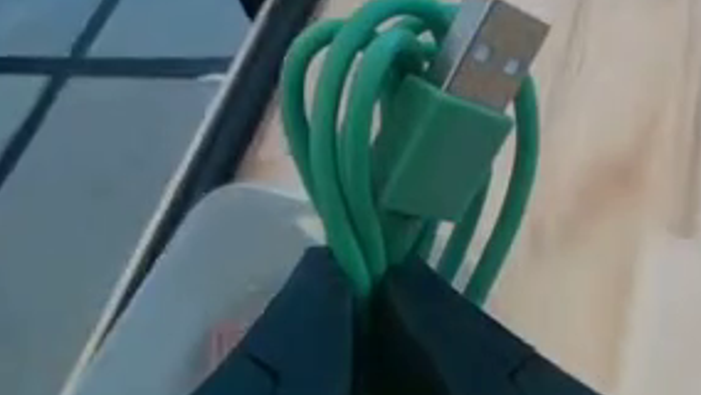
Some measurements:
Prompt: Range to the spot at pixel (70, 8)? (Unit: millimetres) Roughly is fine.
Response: Around 2519 millimetres

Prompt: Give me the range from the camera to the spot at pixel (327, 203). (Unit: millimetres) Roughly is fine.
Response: Around 97 millimetres

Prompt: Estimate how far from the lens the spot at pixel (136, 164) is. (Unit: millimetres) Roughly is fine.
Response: Around 1936 millimetres

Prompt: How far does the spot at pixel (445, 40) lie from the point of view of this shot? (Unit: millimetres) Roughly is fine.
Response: Around 99 millimetres

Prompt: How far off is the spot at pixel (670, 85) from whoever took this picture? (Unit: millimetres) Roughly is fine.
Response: Around 412 millimetres

